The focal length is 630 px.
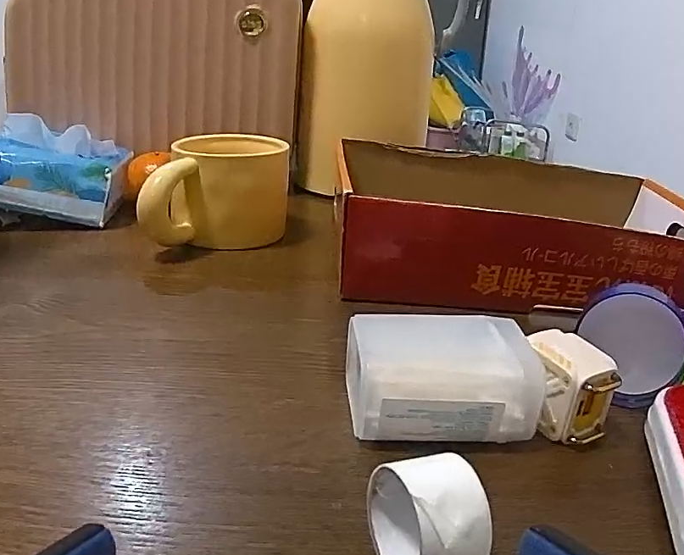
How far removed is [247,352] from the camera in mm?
342

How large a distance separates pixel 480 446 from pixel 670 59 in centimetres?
150.6

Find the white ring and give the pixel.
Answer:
(428, 517)

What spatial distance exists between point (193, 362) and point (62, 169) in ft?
0.882

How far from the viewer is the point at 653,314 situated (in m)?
0.300

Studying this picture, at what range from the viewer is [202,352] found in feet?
1.116

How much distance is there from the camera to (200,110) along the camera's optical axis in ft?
1.989

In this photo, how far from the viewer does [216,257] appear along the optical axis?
18.57 inches

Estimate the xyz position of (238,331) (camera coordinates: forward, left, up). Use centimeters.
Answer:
(36.4, 6.0, -3.1)

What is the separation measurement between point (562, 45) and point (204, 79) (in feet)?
6.172

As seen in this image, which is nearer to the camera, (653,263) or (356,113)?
(653,263)

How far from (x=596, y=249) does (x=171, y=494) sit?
31.0 centimetres

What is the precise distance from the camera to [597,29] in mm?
1806

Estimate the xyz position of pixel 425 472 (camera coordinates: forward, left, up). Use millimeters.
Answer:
(190, -26, -60)

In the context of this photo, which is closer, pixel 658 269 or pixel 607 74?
pixel 658 269

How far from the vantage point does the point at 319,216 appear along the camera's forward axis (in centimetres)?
59.1

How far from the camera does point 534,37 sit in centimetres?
237.0

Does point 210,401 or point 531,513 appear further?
point 210,401
